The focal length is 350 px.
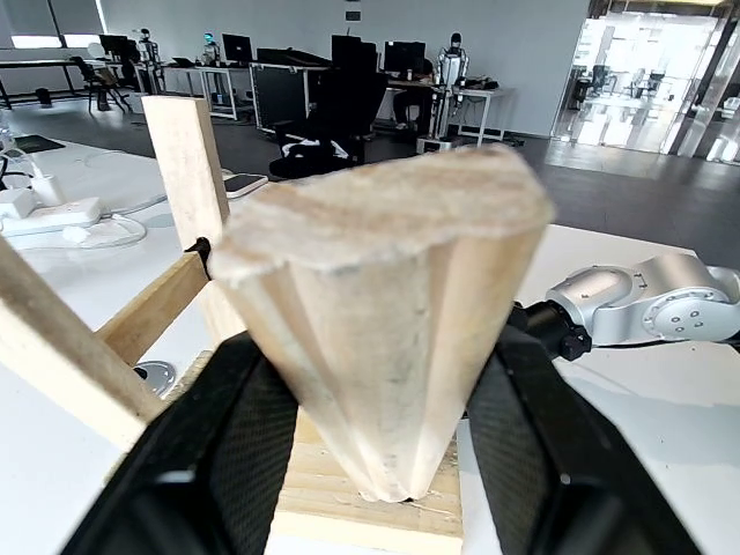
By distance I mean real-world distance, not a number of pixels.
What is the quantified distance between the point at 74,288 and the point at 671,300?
644 mm

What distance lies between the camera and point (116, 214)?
0.646 meters

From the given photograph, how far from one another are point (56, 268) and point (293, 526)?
524 millimetres

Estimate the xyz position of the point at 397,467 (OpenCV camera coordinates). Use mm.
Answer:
(6, 50, 107)

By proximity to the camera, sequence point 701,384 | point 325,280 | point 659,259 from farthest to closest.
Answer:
point 701,384
point 659,259
point 325,280

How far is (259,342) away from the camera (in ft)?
0.226

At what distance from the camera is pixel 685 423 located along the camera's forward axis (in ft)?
1.046

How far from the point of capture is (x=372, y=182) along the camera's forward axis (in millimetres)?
65

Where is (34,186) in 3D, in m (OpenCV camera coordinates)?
(-0.585, -0.198, 0.591)

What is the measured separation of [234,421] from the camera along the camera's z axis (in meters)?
0.058

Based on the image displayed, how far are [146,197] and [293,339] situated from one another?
33.32 inches

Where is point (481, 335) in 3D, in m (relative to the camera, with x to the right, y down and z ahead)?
(0.019, 0.006, 0.065)

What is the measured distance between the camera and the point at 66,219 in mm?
582

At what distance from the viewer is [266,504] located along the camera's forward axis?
6.9 cm

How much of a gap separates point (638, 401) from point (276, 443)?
385mm

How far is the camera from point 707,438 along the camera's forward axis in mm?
307

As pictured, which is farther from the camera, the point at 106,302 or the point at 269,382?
the point at 106,302

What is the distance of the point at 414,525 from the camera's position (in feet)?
0.658

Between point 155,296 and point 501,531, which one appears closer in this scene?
point 501,531

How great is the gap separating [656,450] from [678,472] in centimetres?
2.1

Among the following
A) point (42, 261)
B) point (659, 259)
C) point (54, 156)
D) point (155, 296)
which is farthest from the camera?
point (54, 156)

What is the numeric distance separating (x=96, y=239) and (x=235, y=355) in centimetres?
65.9

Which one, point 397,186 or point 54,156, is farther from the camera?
point 54,156
